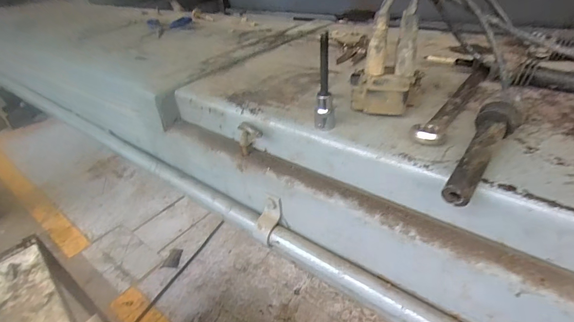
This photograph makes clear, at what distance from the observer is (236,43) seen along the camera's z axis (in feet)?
2.13

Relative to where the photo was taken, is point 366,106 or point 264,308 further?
point 264,308

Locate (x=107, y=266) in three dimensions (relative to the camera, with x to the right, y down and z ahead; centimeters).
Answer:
(-114.1, 67.1, 198.2)

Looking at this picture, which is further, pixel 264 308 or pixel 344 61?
pixel 264 308

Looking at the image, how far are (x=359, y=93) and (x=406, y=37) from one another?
0.07 m

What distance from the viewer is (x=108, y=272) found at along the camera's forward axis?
6.394ft

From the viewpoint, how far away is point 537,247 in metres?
0.25

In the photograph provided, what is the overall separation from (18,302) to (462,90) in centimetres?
114.7

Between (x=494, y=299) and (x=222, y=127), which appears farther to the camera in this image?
(x=222, y=127)

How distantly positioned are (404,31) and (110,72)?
0.48 m

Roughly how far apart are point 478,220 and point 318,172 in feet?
0.53

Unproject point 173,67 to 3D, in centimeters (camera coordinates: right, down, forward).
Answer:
(-19.8, -16.4, 54.4)

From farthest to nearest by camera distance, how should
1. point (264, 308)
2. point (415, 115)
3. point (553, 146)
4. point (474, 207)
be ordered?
point (264, 308), point (415, 115), point (553, 146), point (474, 207)

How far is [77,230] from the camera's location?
7.115ft

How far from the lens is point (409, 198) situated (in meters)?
0.30

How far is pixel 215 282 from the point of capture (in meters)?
1.80

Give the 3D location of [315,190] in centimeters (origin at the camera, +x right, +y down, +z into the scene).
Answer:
(3.1, 3.3, 34.8)

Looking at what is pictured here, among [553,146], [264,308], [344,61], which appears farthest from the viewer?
[264,308]

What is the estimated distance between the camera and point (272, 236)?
39.3 centimetres

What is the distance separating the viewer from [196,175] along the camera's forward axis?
1.598 feet

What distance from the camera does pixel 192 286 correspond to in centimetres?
178.6

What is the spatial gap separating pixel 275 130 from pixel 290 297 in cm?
152.8

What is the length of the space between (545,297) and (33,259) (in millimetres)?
1195
